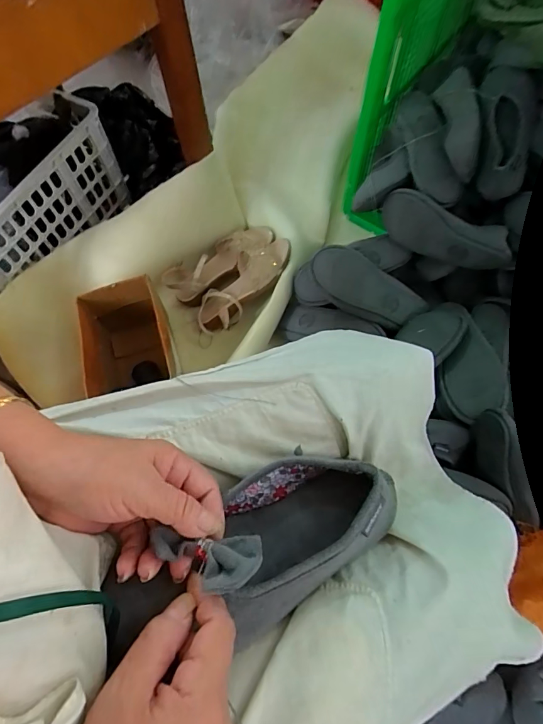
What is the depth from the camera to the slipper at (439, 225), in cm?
73.0
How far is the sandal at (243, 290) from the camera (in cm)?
84.7
